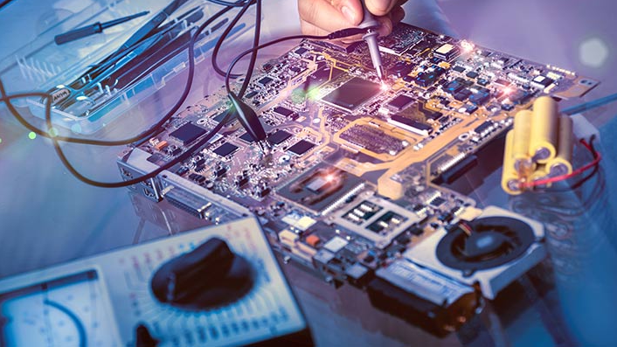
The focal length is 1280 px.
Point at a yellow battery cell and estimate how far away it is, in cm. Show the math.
Pixel: (544, 129)
Endpoints: (542, 163), (545, 96)
Span in the image = √((545 - 542)² + (163 - 96)²) = 67 px
Real span ≈ 4.1 cm
Depth = focal length × real span / span in the image = 1280 × 4.1 / 67 = 78.3 cm
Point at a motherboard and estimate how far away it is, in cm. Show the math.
Pixel: (367, 167)
Endpoints: (129, 149), (542, 230)
Span in the image = √((542 - 129)² + (230 - 149)²) = 421 px
Real span ≈ 27.7 cm
Depth = focal length × real span / span in the image = 1280 × 27.7 / 421 = 84.2 cm
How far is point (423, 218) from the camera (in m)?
0.785
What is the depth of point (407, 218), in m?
0.786
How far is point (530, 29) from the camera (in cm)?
97.8
